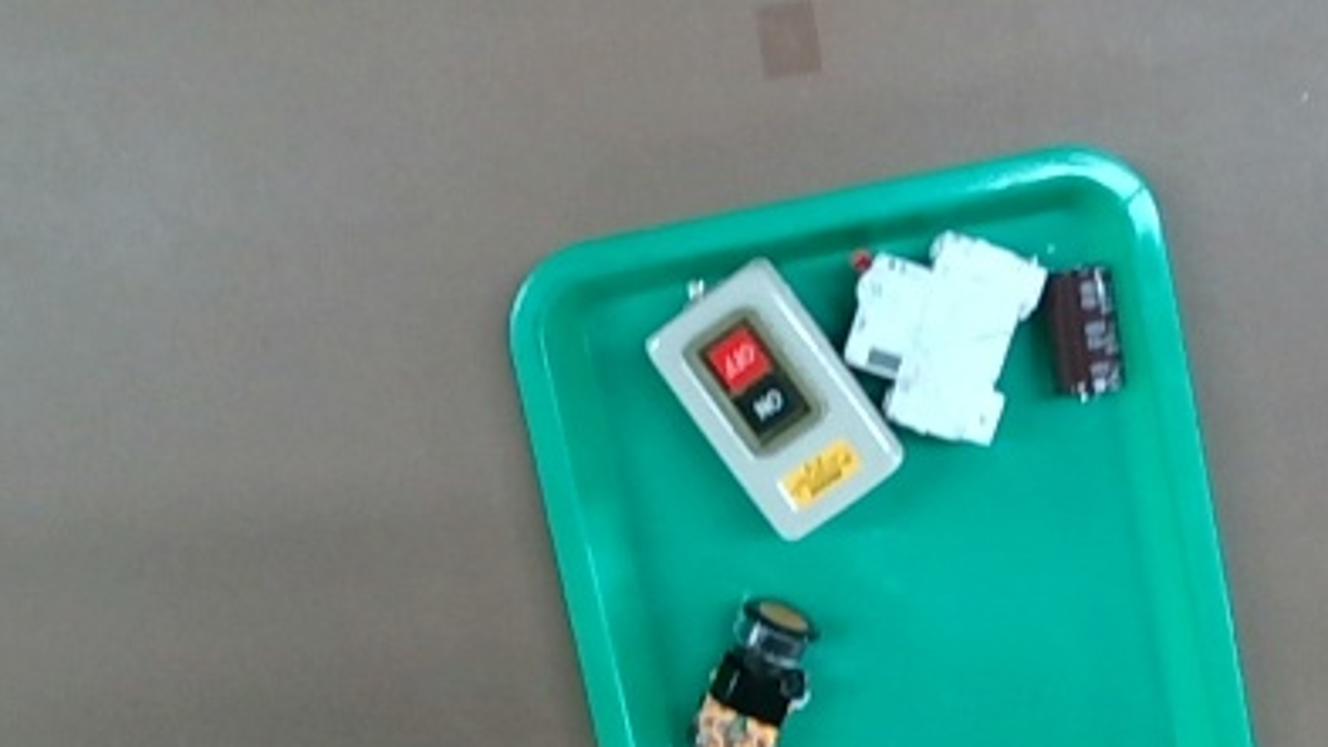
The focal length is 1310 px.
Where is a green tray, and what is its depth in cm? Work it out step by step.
Pixel: (1028, 718)
Opposite edges: (578, 650), (1211, 523)
Apparent size = √((1211 − 578)² + (650 − 523)²) = 646 px
Physical size ≈ 26.4 cm
Depth = focal length × physical size ÷ apparent size = 1310 × 26.4 ÷ 646 = 53.5 cm
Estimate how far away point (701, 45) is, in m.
0.54
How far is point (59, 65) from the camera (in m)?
0.54
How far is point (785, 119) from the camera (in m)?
0.54
